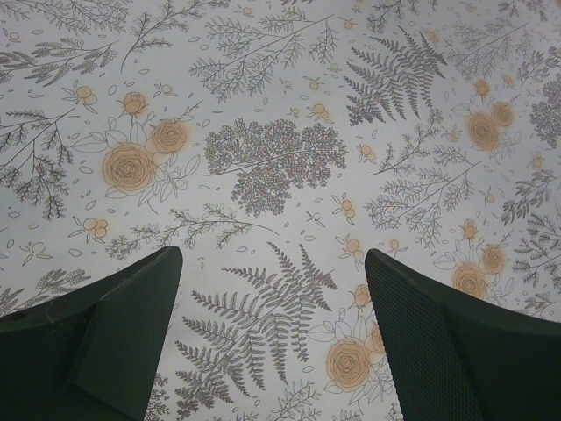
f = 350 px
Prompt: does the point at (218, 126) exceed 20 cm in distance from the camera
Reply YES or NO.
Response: YES.

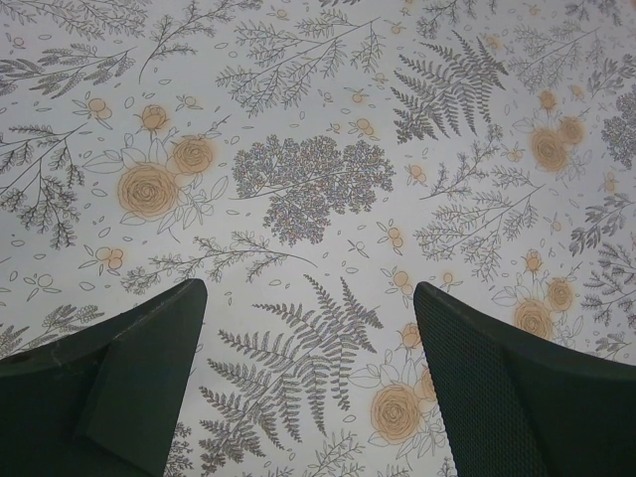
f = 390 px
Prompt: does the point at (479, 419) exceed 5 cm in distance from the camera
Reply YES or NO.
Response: YES.

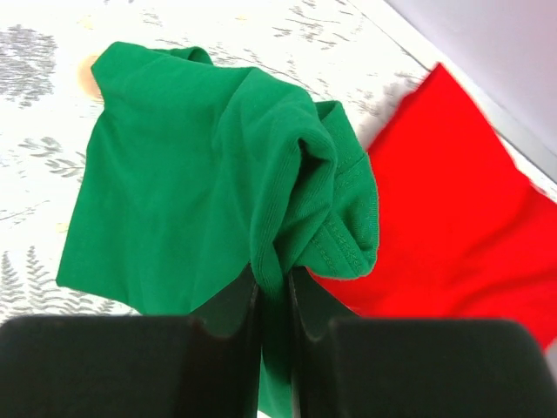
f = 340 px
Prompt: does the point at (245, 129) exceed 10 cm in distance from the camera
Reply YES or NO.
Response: YES.

